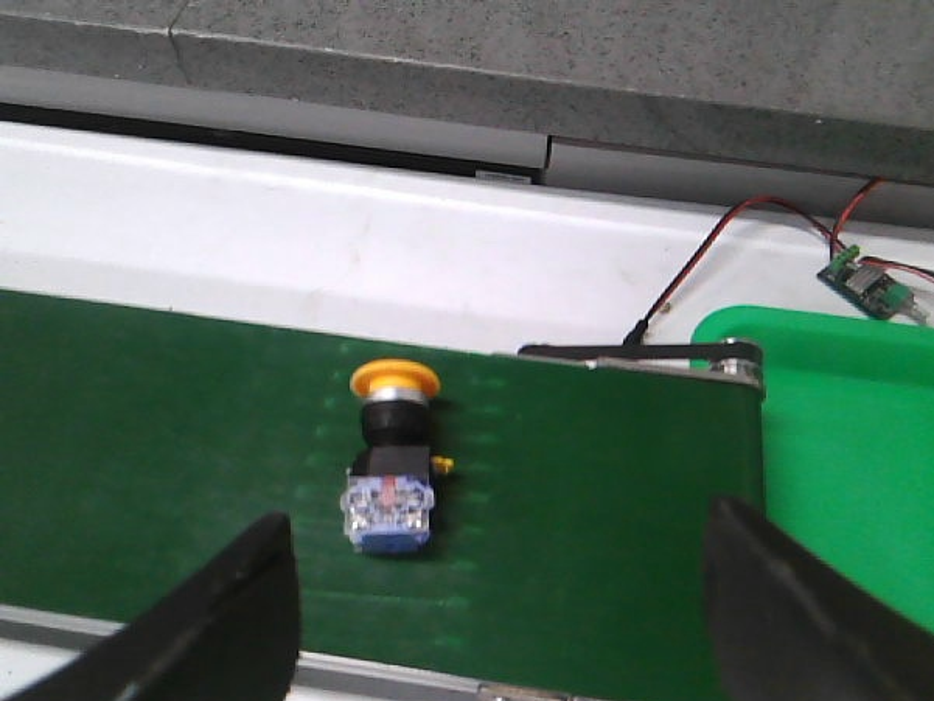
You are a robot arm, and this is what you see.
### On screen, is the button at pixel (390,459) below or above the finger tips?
Above

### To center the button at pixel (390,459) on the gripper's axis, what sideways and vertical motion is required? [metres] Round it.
0.04 m to the left, 0.08 m down

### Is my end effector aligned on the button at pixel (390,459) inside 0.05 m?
No

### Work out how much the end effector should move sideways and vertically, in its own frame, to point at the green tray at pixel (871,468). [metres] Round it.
0.19 m to the right, 0.13 m down

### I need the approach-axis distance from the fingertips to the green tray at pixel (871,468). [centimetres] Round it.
26 cm

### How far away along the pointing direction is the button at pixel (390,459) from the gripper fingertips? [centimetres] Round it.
17 cm

